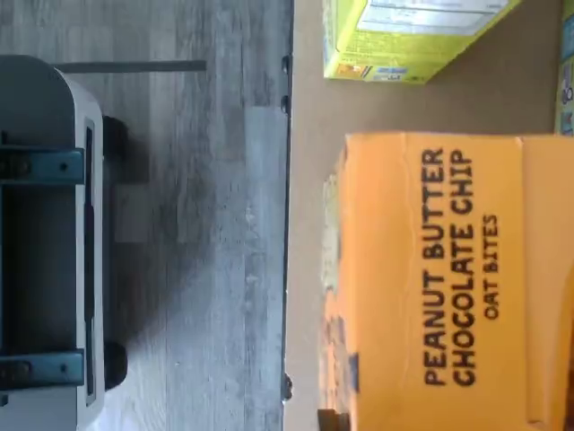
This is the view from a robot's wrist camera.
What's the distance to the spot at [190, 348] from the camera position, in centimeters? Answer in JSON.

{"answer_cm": 98.7}

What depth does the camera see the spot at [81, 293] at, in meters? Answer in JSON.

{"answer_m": 0.669}

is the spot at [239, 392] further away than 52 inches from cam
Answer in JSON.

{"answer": false}

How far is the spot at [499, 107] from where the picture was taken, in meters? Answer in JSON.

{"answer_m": 0.256}

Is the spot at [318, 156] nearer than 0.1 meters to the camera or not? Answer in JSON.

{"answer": false}

